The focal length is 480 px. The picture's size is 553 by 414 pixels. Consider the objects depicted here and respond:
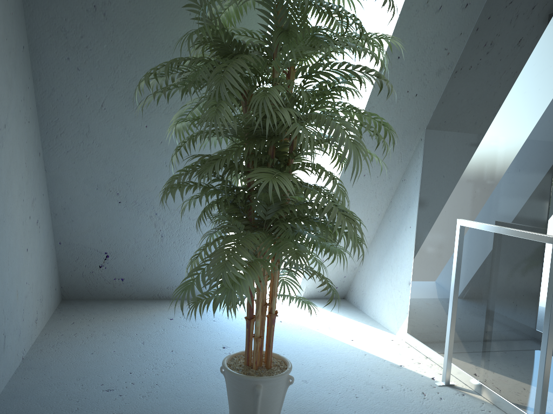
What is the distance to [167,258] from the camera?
339 cm

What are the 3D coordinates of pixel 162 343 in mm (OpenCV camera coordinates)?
(-659, 794, 2777)

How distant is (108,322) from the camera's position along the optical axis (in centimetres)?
307

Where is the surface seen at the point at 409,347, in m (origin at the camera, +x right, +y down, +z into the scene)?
(0.82, 0.88, 2.98)

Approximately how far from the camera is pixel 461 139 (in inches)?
103

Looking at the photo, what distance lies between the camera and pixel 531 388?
6.81ft

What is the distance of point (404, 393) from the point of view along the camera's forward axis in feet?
7.67

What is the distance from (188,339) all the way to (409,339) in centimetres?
138

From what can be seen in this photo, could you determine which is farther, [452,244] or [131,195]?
[131,195]

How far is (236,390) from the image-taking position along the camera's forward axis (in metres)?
1.85

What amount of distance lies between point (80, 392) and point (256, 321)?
0.92 metres

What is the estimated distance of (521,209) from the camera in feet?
7.13

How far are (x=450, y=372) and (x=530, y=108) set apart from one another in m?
1.35

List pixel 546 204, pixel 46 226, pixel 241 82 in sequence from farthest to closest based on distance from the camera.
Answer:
pixel 46 226
pixel 546 204
pixel 241 82

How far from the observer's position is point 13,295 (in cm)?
222

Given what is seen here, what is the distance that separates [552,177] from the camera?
2015 mm

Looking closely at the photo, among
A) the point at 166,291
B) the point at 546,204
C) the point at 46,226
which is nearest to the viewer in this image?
the point at 546,204

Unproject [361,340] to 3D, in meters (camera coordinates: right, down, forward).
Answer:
(0.54, 0.85, 3.06)

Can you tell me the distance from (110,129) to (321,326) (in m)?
1.86

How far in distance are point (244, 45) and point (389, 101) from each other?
4.24 feet

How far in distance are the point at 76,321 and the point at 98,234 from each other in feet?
1.87

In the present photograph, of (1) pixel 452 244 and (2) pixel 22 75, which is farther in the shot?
(1) pixel 452 244

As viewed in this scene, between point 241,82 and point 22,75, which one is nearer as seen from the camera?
point 241,82
